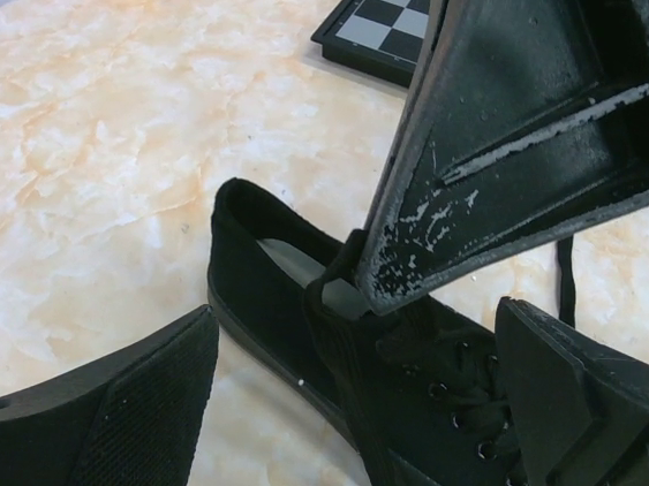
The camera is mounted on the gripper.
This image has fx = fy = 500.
Is the camera more than 0.21 meters away from pixel (370, 259)? Nope.
What depth would a depth sensor at the camera report for pixel (44, 134), in m? Roughly is fine. 0.34 meters.
Estimate how far from the lens pixel (314, 349) is. Use m. Roughly is fine. 0.23 meters.
please estimate depth for pixel (484, 435)
Use m. Roughly is fine. 0.21 meters.
Looking at this photo, what's the depth of pixel (36, 270), in m? Roughly is fine. 0.29 meters.
